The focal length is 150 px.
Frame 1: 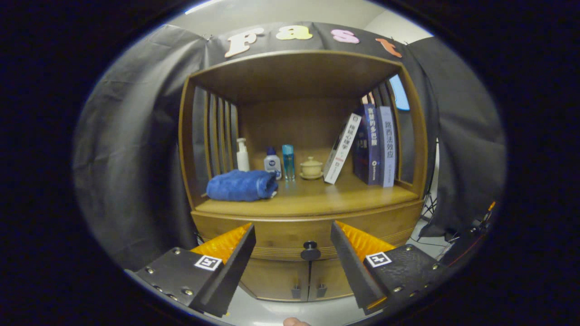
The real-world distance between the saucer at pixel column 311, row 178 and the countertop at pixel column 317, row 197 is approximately 170mm.
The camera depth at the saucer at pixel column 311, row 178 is 505mm.
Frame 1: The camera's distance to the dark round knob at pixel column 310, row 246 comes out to 246mm.
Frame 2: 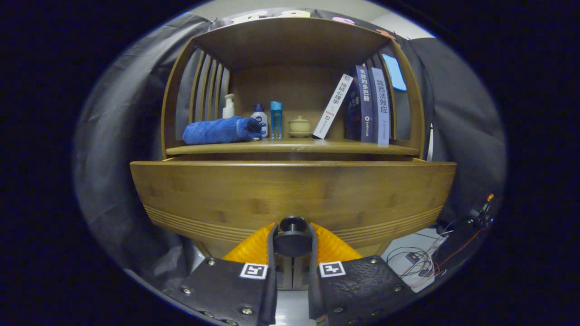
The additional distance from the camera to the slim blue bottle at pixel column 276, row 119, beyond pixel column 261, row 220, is 312mm.
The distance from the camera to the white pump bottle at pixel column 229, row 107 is 435mm.
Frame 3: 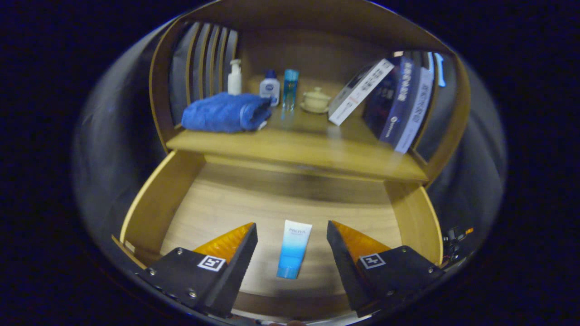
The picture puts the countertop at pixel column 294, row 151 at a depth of 230mm.
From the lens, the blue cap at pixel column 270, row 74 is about 341mm away.
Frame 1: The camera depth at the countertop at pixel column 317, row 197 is 341mm.
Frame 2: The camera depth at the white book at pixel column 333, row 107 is 375mm.
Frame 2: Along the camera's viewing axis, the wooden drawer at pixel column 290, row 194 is 147mm out.
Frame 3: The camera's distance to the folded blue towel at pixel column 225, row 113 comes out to 221mm.
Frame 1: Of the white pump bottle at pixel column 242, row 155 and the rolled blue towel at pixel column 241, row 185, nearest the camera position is the rolled blue towel.
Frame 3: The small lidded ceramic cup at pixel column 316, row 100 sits 360mm from the camera.
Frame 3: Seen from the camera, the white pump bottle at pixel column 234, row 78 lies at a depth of 319mm.
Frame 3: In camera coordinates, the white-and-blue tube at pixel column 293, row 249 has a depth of 195mm.
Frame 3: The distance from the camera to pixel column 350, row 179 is 351mm.
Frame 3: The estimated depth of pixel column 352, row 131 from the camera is 328mm.
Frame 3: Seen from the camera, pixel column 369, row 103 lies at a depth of 378mm.
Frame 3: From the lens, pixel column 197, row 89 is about 245mm away.
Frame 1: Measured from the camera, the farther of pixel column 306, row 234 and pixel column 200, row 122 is pixel column 200, row 122.
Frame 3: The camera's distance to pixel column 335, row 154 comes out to 238mm.
